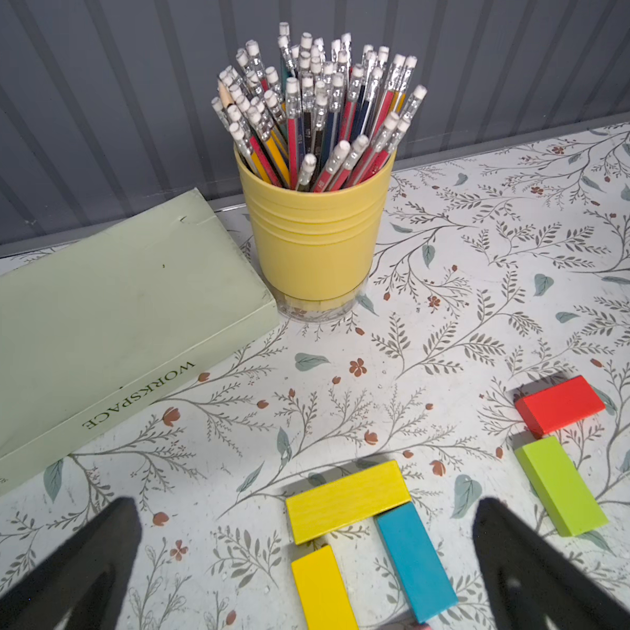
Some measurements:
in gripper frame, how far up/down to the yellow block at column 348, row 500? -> Go 14.5 centimeters down.
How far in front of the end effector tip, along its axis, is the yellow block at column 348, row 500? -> 11.2 centimeters more.
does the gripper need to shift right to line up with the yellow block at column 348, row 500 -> yes
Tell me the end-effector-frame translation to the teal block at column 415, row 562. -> Move the gripper 7.6 centimeters to the right, 16.2 centimeters down and 8.0 centimeters forward.
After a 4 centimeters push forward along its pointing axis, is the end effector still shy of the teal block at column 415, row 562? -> yes
